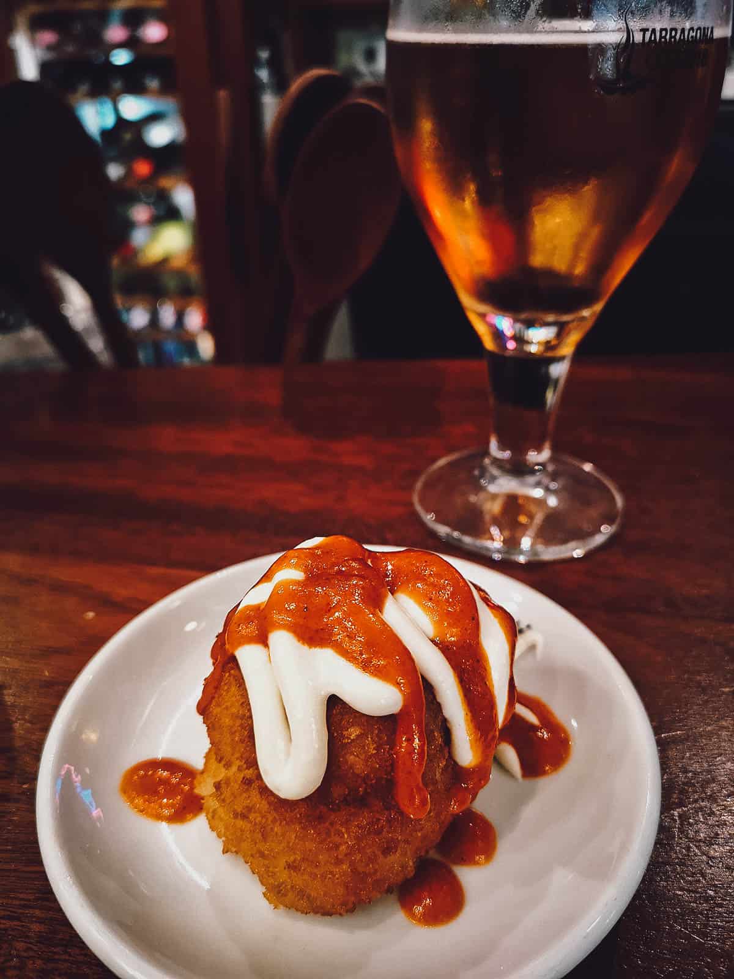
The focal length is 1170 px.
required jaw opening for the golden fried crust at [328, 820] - 0.053 m.
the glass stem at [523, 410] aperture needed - 0.021 m.
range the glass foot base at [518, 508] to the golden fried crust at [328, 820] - 0.152 m.
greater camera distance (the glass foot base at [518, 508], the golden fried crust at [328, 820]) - The glass foot base.
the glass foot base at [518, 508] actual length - 0.067 m.
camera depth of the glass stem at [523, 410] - 0.381 m.
